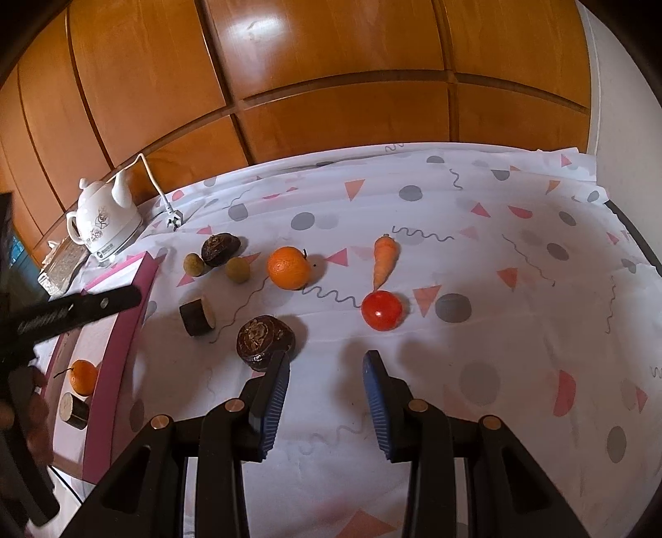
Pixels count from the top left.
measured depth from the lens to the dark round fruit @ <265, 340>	7 inches
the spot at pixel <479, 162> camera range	13 inches
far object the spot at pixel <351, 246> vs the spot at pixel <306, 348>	The spot at pixel <351, 246>
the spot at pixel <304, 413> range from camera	6 inches
